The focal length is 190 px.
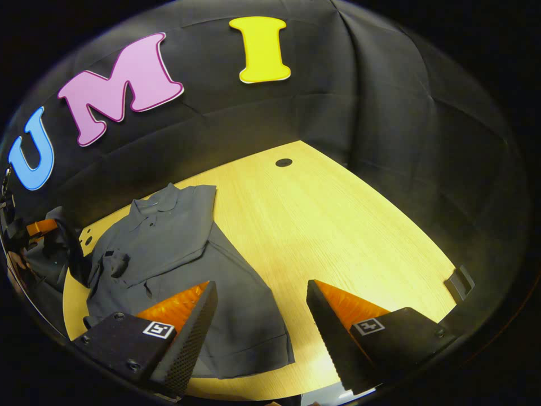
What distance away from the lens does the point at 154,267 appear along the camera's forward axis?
1.001 ft

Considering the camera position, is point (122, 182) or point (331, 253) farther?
point (122, 182)

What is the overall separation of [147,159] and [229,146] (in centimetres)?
28.7

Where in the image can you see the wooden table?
[345, 225]

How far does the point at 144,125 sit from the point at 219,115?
229mm

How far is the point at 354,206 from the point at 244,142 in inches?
17.39

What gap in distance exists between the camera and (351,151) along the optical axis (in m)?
0.670

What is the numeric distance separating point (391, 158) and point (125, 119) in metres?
0.866

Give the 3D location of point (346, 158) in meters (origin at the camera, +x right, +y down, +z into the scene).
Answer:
(0.330, -0.219, 0.715)

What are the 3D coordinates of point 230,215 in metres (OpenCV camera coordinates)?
(-0.098, 0.035, 0.432)

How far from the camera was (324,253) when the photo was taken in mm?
303

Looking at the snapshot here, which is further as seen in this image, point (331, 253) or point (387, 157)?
point (387, 157)

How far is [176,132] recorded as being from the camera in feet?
1.499

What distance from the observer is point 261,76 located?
413 mm

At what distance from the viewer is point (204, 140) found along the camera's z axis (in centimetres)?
52.9

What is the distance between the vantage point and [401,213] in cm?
32.9

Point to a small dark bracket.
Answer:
[459,282]

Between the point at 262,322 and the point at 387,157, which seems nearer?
the point at 262,322

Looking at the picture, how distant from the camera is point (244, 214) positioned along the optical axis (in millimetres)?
427
